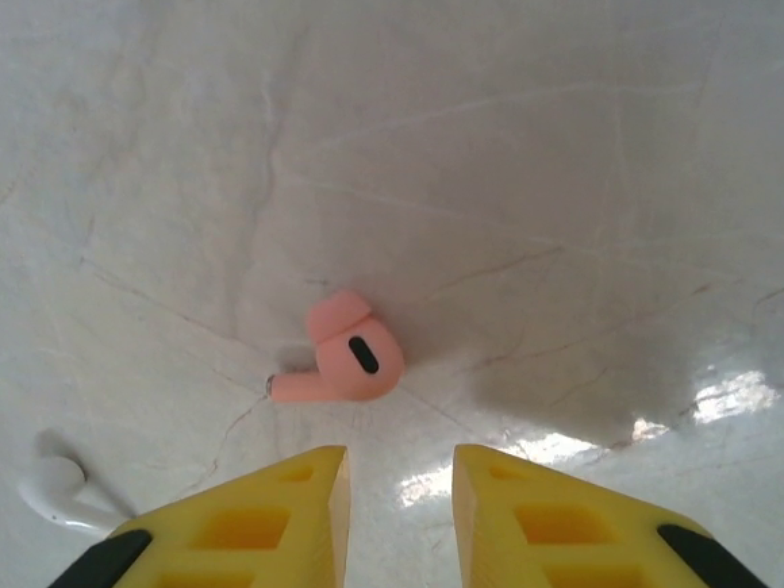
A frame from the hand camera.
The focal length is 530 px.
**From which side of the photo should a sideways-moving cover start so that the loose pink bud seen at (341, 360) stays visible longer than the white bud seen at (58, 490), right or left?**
Left.

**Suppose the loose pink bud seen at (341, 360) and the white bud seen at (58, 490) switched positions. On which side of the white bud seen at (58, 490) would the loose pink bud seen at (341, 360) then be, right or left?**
Left.

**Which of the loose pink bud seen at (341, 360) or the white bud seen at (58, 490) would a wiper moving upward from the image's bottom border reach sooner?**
The white bud.

